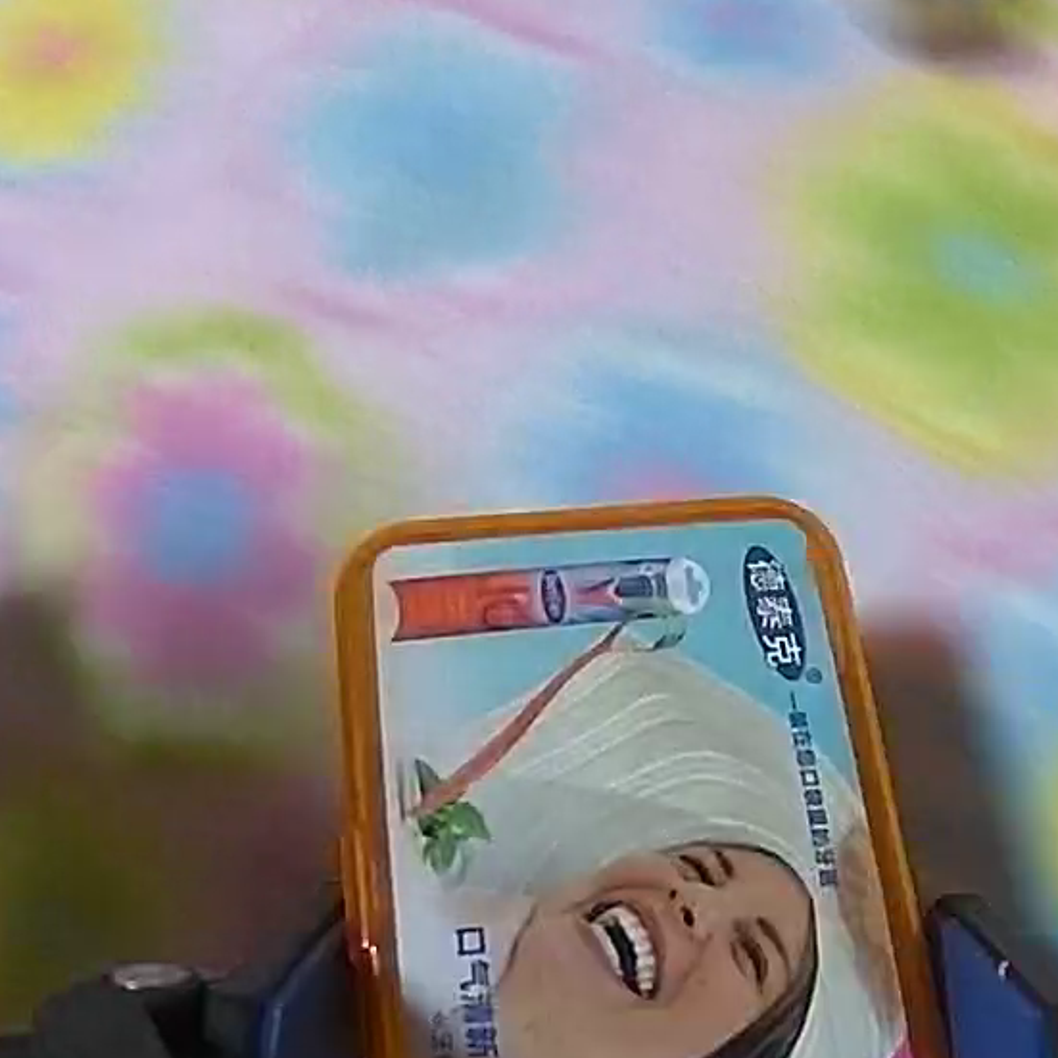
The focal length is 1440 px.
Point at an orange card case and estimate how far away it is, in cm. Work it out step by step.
Location: (626, 891)
Endpoints: (351, 926), (903, 865)
Size in pixels = sqrt((903 - 351)^2 + (926 - 865)^2) = 555 px
Real size: about 5.0 cm
Depth = focal length * real size / size in pixels = 1440 * 5.0 / 555 = 13.0 cm
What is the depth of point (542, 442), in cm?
22.3
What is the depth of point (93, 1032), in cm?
8.7
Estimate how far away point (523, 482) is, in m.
0.22
